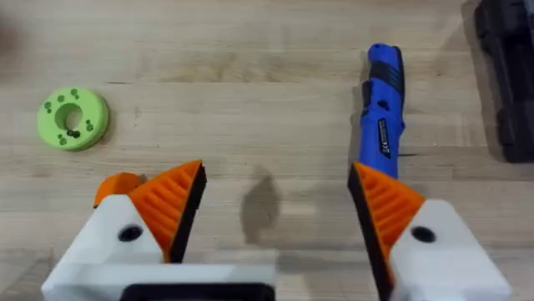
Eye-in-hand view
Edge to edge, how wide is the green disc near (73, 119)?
3.7 inches
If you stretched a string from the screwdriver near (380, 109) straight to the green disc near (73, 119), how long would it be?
16.4 inches
